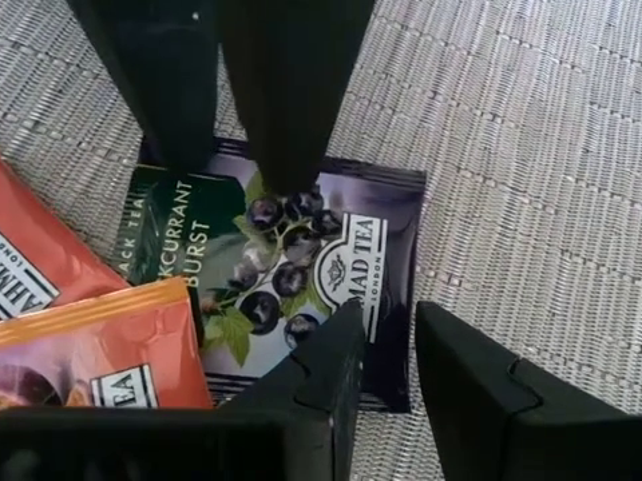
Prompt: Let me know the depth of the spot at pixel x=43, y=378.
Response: 9.2 cm

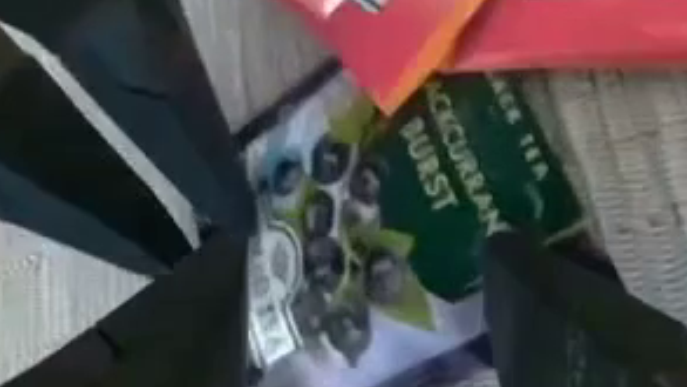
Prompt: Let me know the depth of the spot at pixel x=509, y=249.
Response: 10.5 cm

